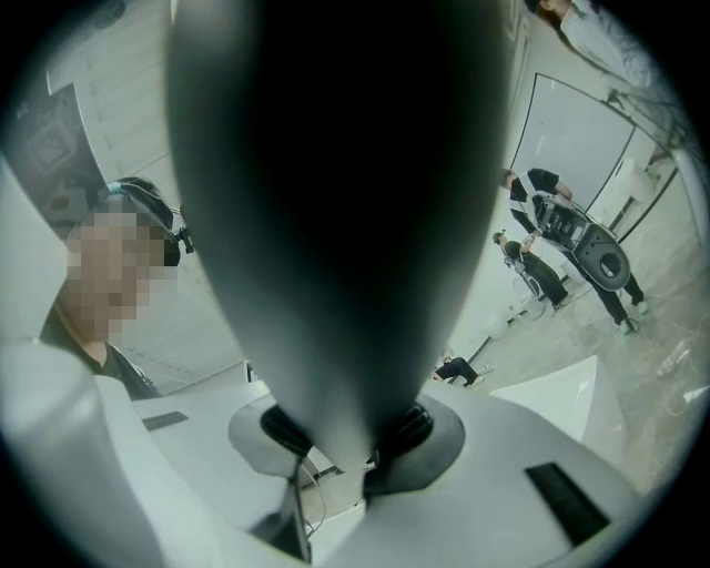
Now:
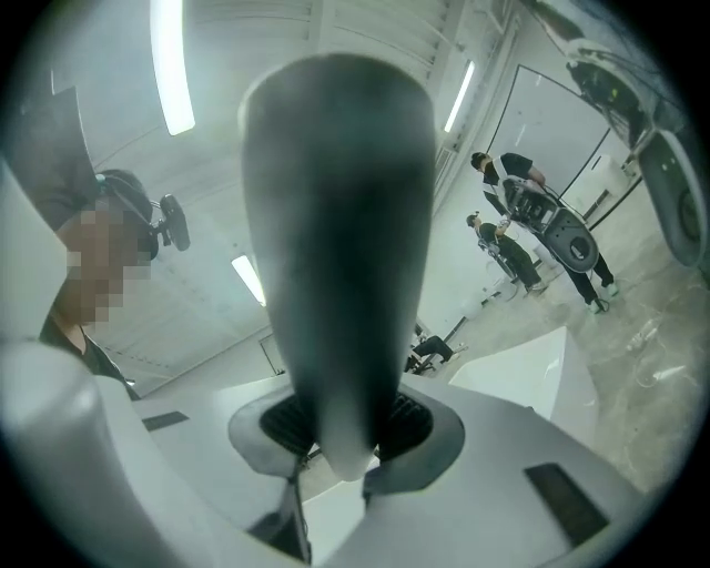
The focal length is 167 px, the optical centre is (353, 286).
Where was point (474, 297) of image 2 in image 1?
[500, 316]
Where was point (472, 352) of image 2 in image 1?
[497, 375]
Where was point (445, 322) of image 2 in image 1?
[470, 342]
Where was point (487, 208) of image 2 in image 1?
[514, 225]
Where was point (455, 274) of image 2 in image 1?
[480, 292]
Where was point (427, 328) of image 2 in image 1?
[451, 349]
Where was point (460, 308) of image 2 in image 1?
[486, 328]
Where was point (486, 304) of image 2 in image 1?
[512, 323]
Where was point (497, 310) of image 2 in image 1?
[524, 329]
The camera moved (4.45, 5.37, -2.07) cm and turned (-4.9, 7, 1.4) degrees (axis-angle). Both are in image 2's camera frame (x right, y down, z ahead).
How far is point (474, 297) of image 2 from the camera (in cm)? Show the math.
In image 1: (500, 316)
Lens distortion: too large to triangulate
Depth by eye ≈ 344.6 cm
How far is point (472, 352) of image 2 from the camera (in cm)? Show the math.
In image 1: (497, 375)
Lens distortion: too large to triangulate
Depth by eye ≈ 215.3 cm
